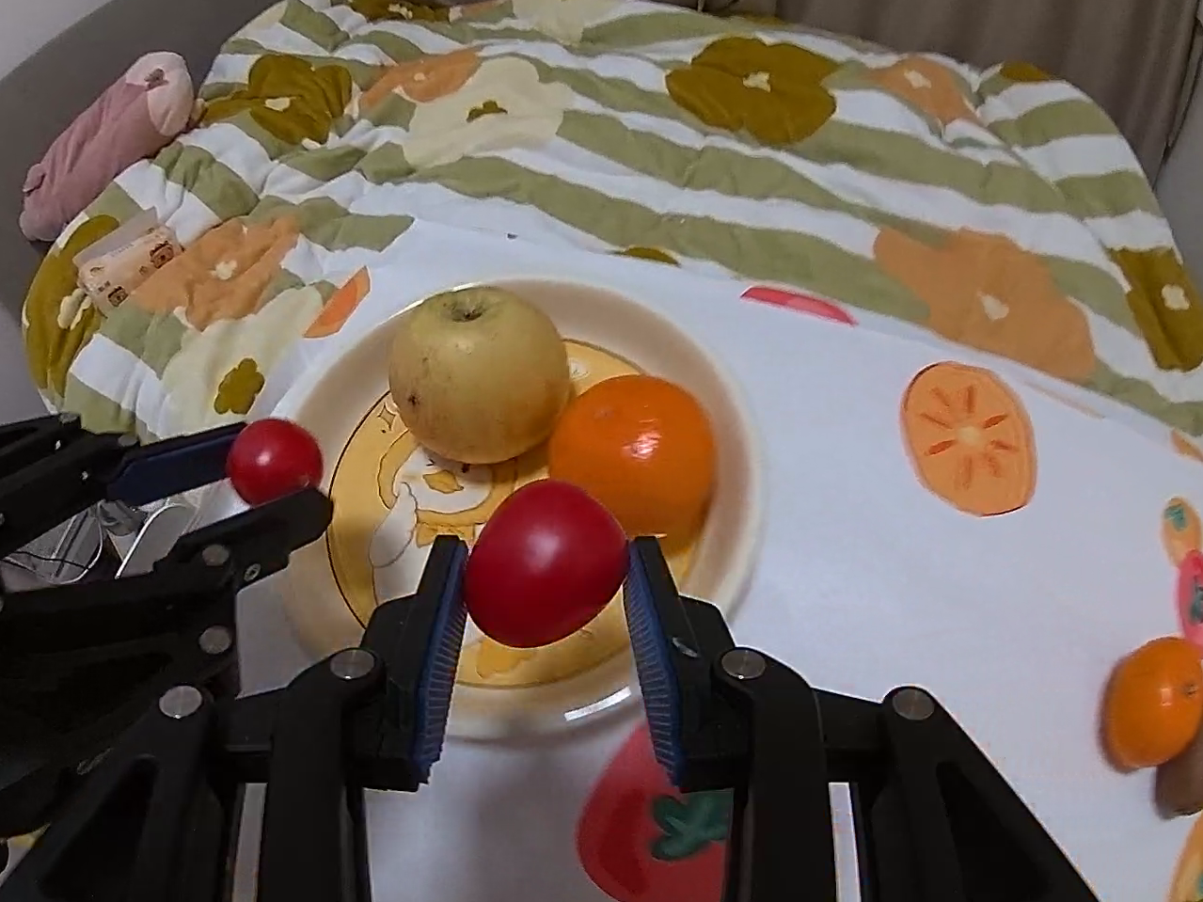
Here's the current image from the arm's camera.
Suppose the yellow apple gets packed so it sits right over the small packet at (123,258). In the photo, does the yellow apple move right or left?
A: left
B: right
Answer:
A
When rendering a z-buffer whose values increase with distance from the camera, which has the smaller value, the small packet at (123,258) or the yellow apple?
A: the yellow apple
B: the small packet
Answer:
A
With only rightward moves allowed in the camera's view, which of the yellow apple or the small packet at (123,258) should be moved to close the gap between them?
A: the small packet
B: the yellow apple
Answer:
A
